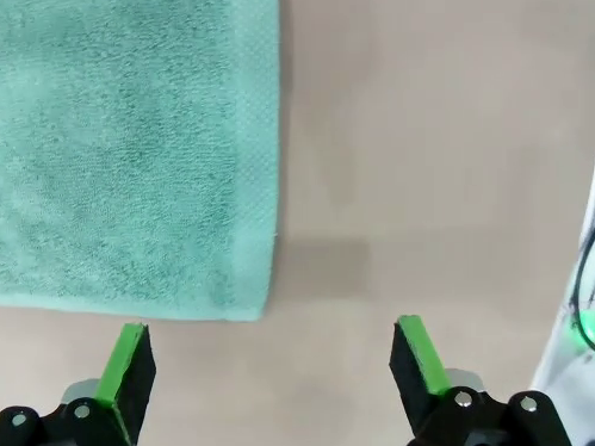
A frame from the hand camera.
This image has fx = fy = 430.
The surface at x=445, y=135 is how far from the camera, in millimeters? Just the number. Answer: 165
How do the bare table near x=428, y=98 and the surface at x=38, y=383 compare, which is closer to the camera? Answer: bare table near x=428, y=98
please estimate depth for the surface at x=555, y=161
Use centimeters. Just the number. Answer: 17.1
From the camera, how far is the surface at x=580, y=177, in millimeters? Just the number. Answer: 174
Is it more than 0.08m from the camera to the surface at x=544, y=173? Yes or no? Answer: yes
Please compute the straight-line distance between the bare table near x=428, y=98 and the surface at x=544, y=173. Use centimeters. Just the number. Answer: 6.7
